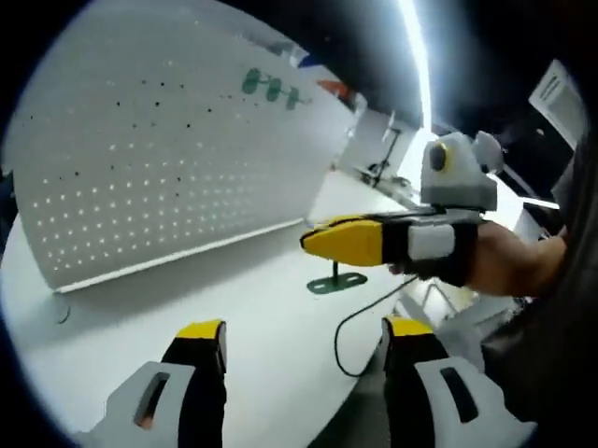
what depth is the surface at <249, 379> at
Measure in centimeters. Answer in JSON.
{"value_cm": 19.3}
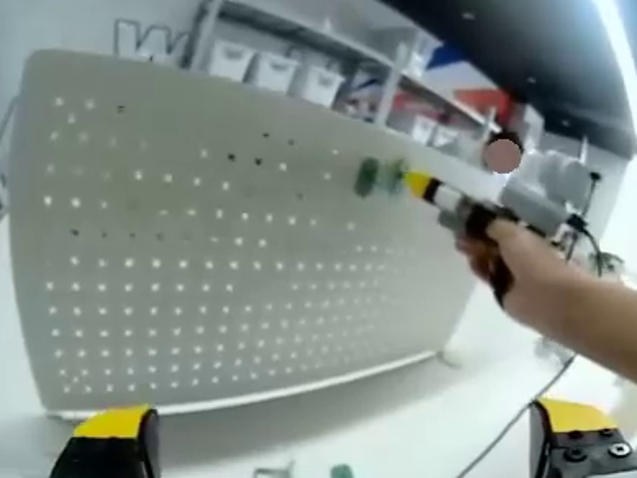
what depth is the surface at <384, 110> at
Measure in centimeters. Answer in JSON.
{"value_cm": 260.0}
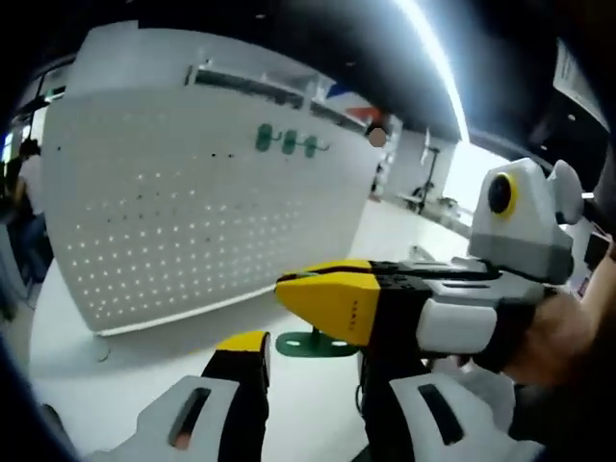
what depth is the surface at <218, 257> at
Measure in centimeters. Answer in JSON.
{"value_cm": 32.1}
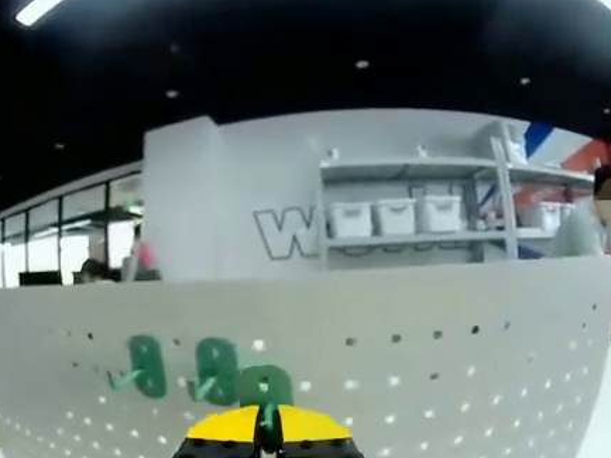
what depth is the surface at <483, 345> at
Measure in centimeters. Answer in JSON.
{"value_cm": 15.0}
